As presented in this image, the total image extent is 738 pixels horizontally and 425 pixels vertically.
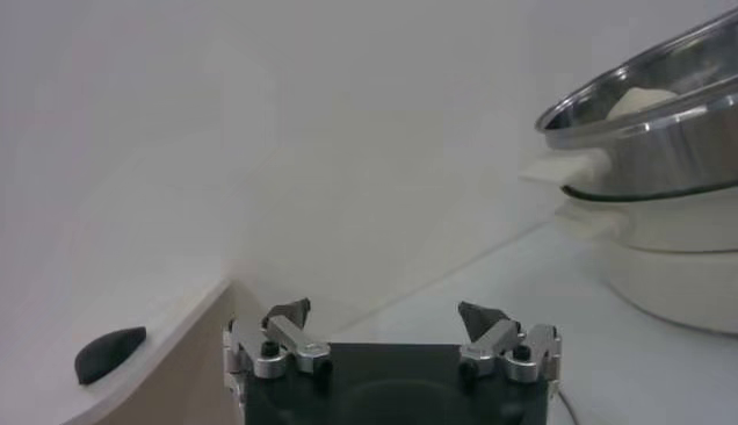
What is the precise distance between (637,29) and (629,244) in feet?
1.52

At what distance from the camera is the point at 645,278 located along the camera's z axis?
356 millimetres

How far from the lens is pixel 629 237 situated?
33.7cm

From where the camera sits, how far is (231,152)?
636mm

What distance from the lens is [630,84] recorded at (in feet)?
1.48

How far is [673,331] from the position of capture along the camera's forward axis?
36.4cm

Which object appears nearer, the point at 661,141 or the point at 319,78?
the point at 661,141

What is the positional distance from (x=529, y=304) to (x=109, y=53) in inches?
28.37

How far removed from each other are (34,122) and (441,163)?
0.66 metres

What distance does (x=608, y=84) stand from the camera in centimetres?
45.5

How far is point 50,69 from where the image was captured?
0.58 metres

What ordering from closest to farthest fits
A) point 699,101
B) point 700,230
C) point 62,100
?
point 699,101
point 700,230
point 62,100

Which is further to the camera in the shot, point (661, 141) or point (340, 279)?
point (340, 279)

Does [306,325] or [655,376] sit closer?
[655,376]

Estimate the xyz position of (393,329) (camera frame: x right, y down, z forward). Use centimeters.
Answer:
(4.1, 19.2, 62.9)

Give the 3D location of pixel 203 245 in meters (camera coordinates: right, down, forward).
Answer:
(-0.295, 0.059, 0.679)

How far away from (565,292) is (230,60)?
59.3 centimetres

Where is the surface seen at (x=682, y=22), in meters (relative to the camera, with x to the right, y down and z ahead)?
(0.508, -0.306, 0.611)

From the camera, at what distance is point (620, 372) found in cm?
35.7

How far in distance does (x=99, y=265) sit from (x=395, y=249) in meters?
0.53

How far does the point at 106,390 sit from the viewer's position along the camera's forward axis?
0.41 m

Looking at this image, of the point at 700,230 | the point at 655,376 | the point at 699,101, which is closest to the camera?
the point at 699,101

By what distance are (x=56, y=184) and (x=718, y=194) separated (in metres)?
0.85
